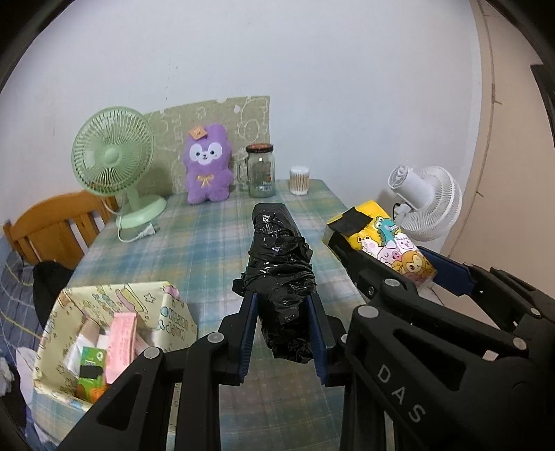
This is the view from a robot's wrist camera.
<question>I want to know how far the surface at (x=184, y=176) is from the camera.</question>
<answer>60.9 cm</answer>
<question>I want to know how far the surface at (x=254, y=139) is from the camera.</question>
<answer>59.1 cm</answer>
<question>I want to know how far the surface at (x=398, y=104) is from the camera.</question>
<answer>57.3 cm</answer>
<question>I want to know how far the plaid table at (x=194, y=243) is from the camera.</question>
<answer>42.3 cm</answer>
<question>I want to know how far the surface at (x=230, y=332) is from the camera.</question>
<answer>7.9 cm</answer>
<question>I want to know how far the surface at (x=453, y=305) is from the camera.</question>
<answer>94.8 cm</answer>
